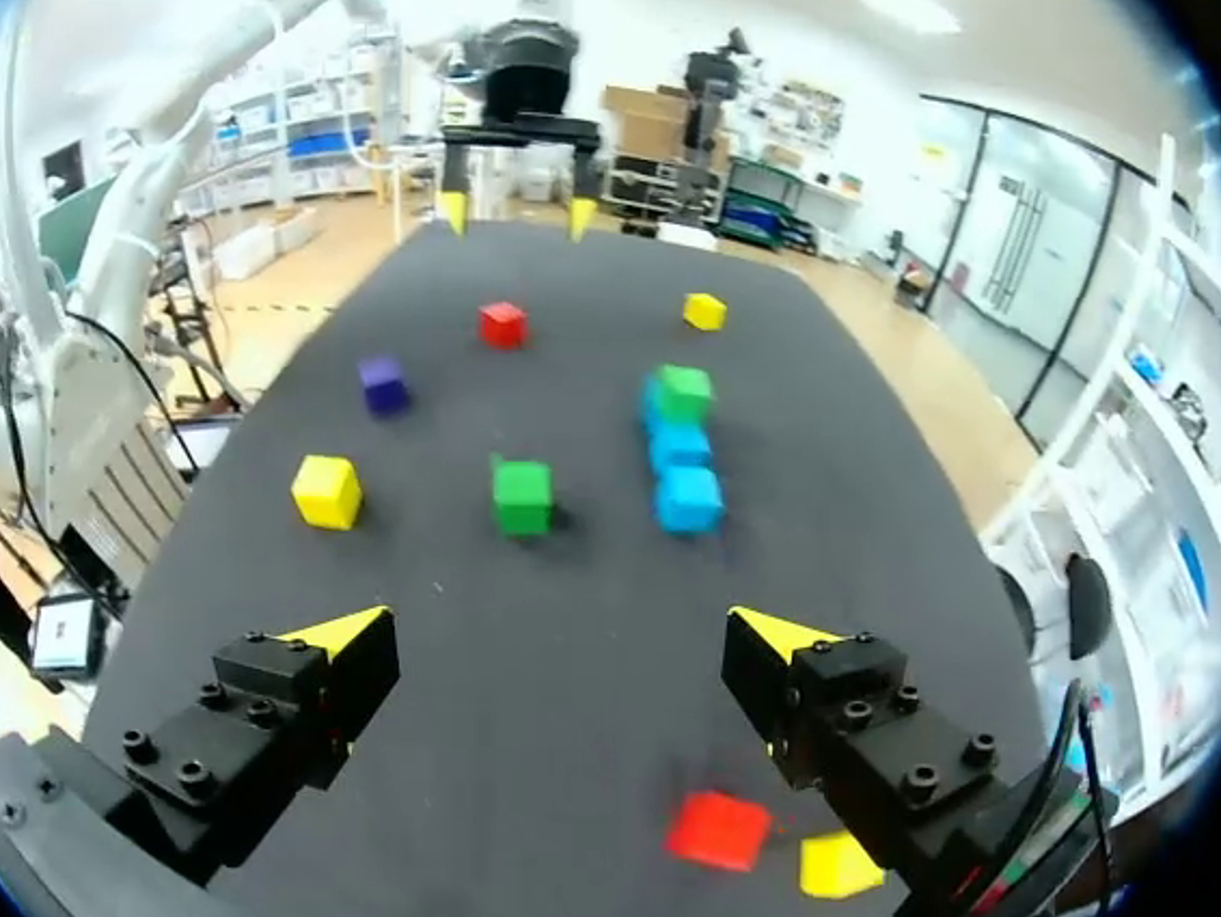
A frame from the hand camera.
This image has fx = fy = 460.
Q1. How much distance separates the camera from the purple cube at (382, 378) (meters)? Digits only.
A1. 0.313

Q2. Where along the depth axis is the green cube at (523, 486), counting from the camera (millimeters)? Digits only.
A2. 259

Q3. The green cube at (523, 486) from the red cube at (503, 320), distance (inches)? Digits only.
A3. 7.8

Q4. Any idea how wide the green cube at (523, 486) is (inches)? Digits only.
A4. 1.2

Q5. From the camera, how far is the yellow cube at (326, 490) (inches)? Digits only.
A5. 9.2

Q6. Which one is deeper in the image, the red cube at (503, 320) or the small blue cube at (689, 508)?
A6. red cube

